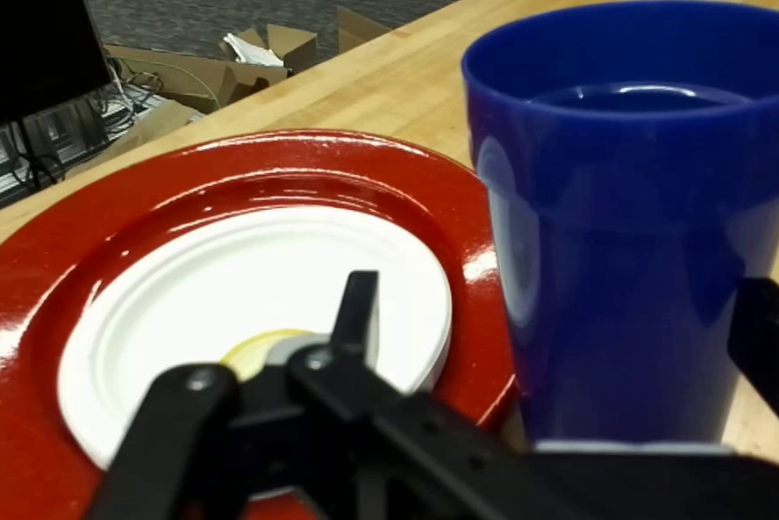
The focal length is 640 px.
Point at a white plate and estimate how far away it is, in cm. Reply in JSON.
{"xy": [240, 281], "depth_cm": 29.7}
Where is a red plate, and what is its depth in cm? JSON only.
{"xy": [14, 474], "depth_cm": 21.3}
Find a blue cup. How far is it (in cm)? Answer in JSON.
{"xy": [650, 123], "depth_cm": 11.9}
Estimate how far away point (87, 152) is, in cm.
209.2
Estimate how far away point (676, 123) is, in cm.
11.9
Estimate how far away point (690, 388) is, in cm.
16.6
